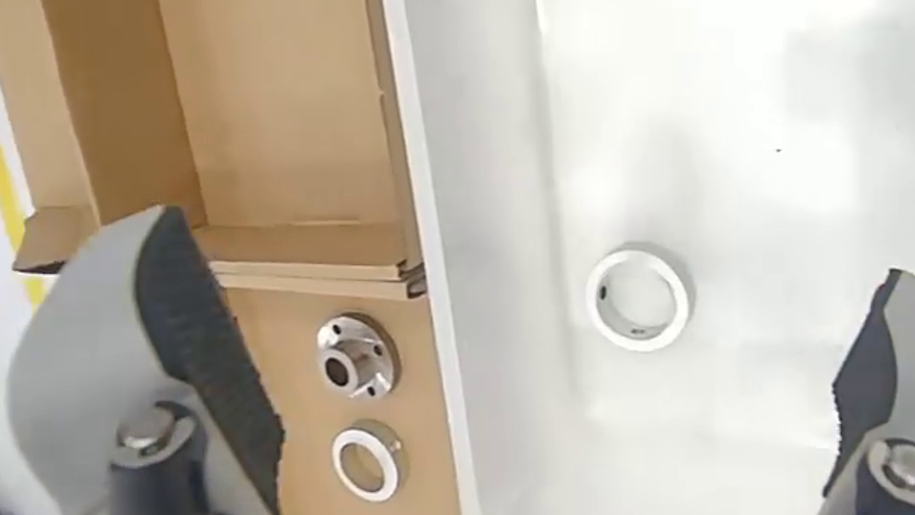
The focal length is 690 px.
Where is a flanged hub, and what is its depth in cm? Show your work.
Location: (356, 360)
Edges: (317, 355), (397, 355)
Apparent size = 397 - 317 = 80 px
True size ≈ 4.7 cm
Distance = focal length · true size / apparent size = 690 · 4.7 / 80 = 40.5 cm
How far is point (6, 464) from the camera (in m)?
2.211
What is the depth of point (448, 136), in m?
0.251
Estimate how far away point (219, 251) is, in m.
0.364
